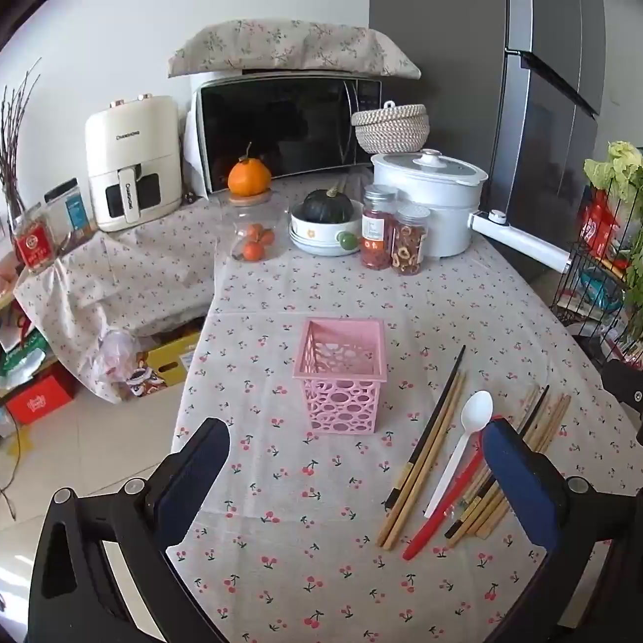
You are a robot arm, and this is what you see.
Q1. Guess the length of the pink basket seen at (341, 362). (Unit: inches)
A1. Maybe 4.6 inches.

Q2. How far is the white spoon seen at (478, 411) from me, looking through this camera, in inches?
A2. Somewhere near 12.5 inches.

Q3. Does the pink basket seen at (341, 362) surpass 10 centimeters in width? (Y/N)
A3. N

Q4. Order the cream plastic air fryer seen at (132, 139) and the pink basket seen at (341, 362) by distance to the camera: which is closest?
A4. The pink basket is nearer.

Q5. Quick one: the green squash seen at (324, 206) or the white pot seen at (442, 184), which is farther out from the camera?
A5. I'd go with the green squash.

